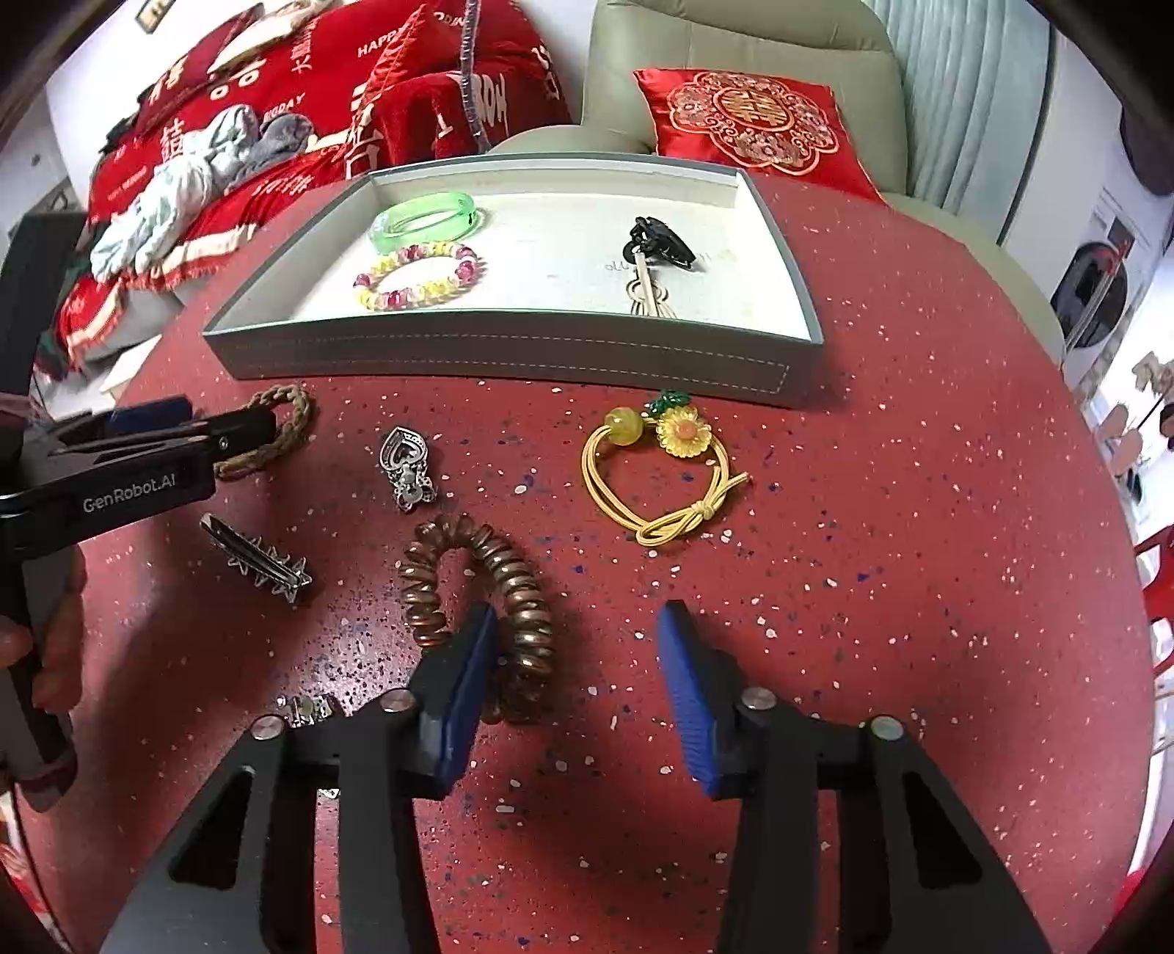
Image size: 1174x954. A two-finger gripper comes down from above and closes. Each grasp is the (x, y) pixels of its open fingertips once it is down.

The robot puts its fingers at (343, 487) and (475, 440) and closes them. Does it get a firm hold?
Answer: Yes

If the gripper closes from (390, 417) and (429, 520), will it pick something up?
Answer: No

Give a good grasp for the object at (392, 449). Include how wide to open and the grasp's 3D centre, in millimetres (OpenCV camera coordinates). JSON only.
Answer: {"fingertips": [[340, 496], [480, 435]], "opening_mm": 58, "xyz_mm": [-61, -13, 159]}

